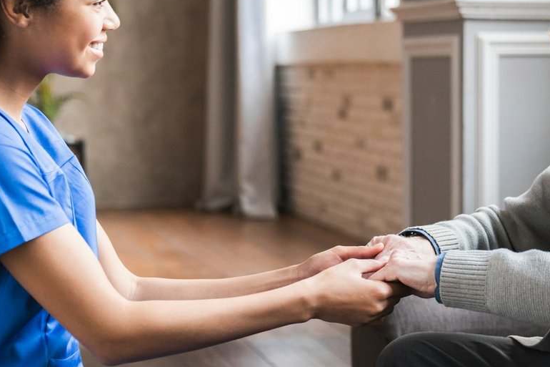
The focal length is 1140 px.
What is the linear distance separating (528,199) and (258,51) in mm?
5520

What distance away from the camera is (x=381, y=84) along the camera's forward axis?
607 cm

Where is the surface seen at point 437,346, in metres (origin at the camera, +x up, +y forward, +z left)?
(-0.28, 1.95, -0.28)

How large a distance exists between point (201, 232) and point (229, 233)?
0.71 feet

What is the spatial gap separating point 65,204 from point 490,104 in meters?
2.19

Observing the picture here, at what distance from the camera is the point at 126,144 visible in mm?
8262

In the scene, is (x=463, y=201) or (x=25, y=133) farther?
(x=463, y=201)

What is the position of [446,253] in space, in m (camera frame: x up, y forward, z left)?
(-0.11, 1.71, -0.26)

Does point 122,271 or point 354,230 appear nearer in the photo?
point 122,271

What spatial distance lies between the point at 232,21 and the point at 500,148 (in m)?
4.54

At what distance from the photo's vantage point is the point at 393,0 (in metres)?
6.15

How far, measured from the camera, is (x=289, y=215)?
7.65 metres

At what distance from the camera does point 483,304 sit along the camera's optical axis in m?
1.65

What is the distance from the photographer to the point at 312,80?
7.14 m

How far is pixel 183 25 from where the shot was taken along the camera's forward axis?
8268mm

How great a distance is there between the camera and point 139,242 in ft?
21.5

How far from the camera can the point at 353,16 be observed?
6817mm

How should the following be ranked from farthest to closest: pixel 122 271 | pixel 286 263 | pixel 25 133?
pixel 286 263 → pixel 122 271 → pixel 25 133

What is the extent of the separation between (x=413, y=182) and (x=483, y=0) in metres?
0.78

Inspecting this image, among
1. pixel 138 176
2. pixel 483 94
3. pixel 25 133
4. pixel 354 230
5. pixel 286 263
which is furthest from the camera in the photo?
pixel 138 176

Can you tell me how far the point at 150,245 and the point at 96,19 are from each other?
4914 millimetres

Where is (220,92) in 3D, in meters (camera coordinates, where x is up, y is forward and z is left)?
(0.61, 7.80, 0.37)

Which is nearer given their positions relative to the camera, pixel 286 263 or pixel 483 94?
pixel 483 94
